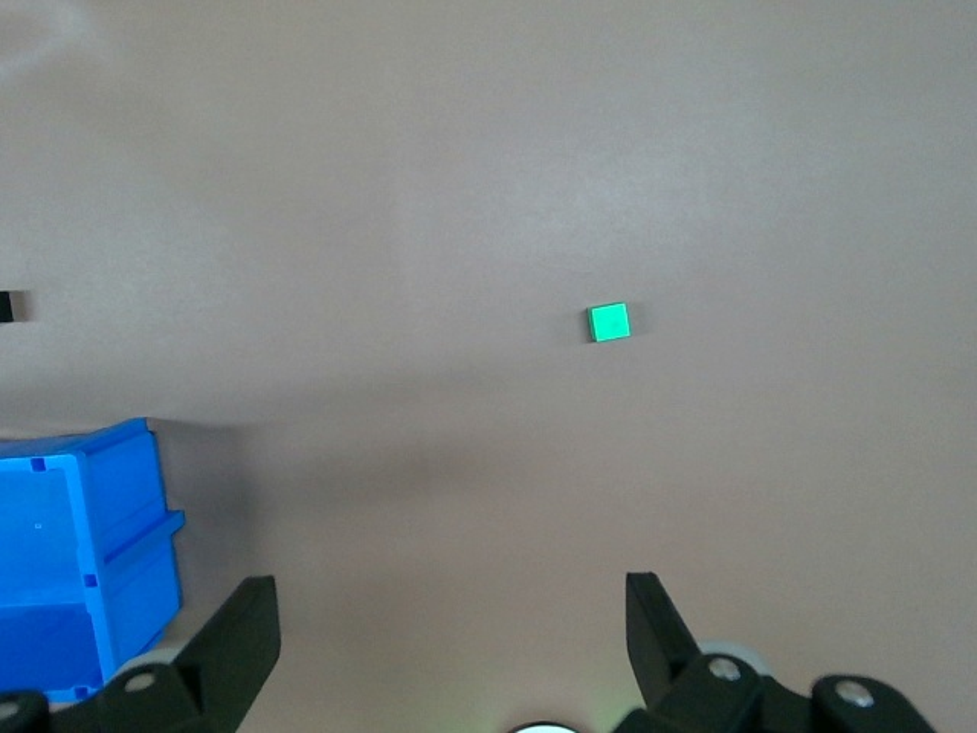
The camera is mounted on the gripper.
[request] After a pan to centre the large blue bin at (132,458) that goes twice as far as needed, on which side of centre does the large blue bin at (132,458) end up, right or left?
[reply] Right.
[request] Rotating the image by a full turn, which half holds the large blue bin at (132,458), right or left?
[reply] Left.
